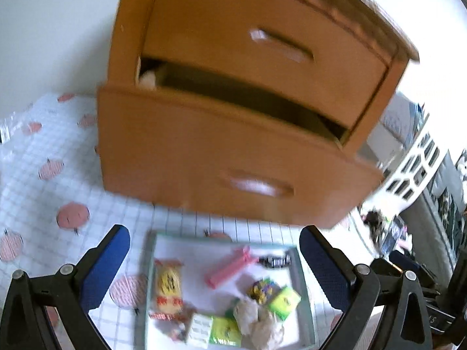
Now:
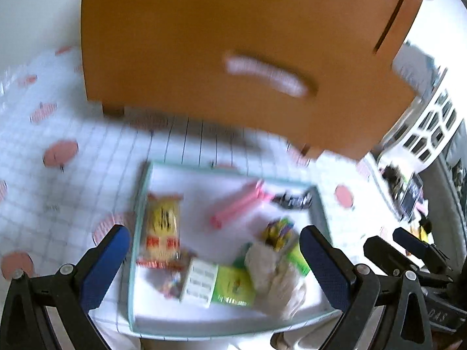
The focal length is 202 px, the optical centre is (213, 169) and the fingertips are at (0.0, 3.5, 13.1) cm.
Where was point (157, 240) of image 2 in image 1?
[165, 299]
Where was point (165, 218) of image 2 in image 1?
[170, 282]
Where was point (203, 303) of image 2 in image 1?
[202, 345]
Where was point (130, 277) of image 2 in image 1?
[146, 326]
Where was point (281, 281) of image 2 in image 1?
[262, 327]
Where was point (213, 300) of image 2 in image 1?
[209, 342]
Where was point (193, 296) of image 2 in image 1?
[194, 340]
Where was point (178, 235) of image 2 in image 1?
[181, 294]
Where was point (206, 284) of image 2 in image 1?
[203, 331]
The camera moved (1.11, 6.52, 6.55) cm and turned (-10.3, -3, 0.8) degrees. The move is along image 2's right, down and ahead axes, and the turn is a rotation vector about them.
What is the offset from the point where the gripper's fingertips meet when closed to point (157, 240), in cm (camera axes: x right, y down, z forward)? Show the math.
Match in image 1: (165, 299)
Lens distortion: too large to triangulate
Depth by eye ≈ 22.5 cm
Right of the camera ≈ -6.7 cm
Down from the camera ≈ 8.5 cm
Offset = (right, down, depth) - fingertips = (-6.7, 8.5, 22.5) - (0.0, 3.5, 13.1) = (-6.7, 5.0, 9.4) cm
If I closed now, would that point be between the fingertips? no
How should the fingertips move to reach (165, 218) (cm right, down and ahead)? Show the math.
Match in image 1: (170, 282)
Lens distortion: too large to triangulate
Depth by eye ≈ 24.2 cm
Right of the camera ≈ -6.1 cm
Down from the camera ≈ 6.2 cm
Offset = (right, down, depth) - fingertips = (-6.1, 6.2, 24.2) - (0.0, 3.5, 13.1) = (-6.1, 2.7, 11.1) cm
If I closed now, would that point be between the fingertips? no
